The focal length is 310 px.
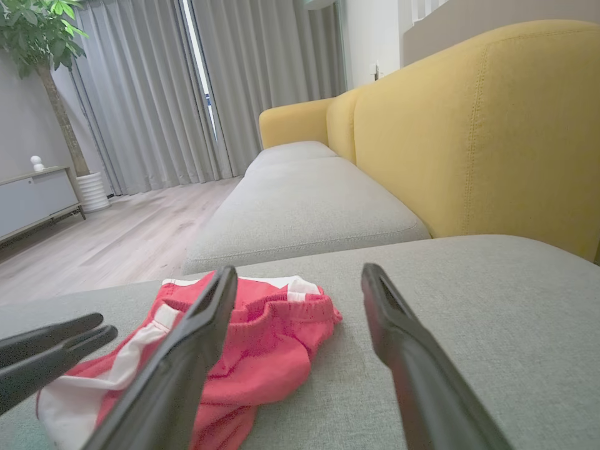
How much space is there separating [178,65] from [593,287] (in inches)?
157.32

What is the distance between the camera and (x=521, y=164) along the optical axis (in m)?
0.554

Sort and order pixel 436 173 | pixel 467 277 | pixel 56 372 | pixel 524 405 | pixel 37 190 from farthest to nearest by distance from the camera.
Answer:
pixel 37 190 > pixel 436 173 > pixel 467 277 > pixel 524 405 > pixel 56 372

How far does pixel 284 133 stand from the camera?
2847 mm

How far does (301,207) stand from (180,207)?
2198 millimetres

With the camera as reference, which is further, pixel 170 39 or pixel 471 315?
pixel 170 39

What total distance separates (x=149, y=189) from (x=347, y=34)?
2.830 m

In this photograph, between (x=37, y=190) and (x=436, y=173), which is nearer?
(x=436, y=173)

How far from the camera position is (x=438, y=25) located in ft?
4.172

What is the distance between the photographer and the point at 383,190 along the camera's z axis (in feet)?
2.966

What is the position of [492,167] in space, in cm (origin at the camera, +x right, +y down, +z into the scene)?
(34.5, -10.3, 56.1)

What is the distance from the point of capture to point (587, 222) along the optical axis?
0.594 metres

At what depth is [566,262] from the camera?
0.377m

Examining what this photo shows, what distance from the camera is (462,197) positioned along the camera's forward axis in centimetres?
60.3

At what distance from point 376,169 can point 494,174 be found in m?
0.644

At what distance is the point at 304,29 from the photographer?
3411 millimetres

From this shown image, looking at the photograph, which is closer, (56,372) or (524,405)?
(56,372)

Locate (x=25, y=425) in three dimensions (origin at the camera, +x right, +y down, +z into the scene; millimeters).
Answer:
(-232, 169, 232)

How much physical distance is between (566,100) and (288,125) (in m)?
2.460

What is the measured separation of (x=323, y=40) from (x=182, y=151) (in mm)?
2011

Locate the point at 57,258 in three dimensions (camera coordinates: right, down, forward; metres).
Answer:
(-1.547, 0.211, 1.897)

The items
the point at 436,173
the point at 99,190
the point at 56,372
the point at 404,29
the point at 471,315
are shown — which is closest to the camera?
the point at 56,372

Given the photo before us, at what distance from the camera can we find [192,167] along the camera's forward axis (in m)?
3.797
